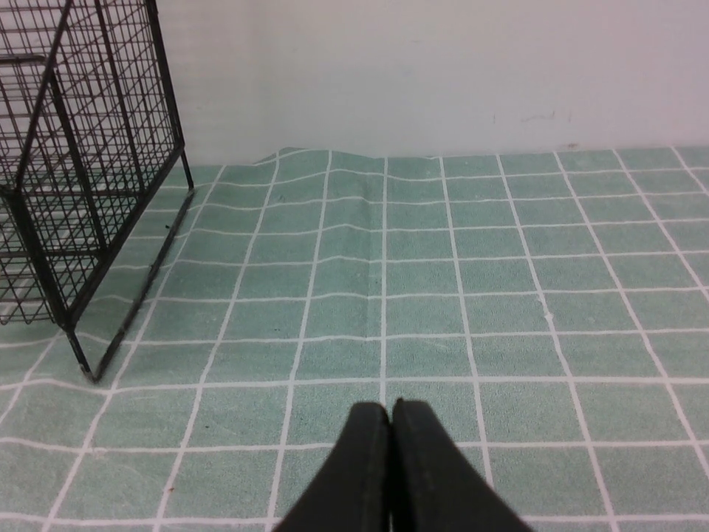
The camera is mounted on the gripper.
I'd like the distance from the camera to the surface at column 249, row 289. Measure in cm. 43.6
Checking: how far is the surface at column 142, row 159 from my camera right now in cm? 50.8
Which is farther away in this picture, the surface at column 375, row 23 or the surface at column 234, row 459? surface at column 375, row 23
Please report the distance between the lens and the surface at column 345, row 445. Measure in cm. 9.7
What's the camera's distance to the surface at column 32, row 375 in cm? 37.8
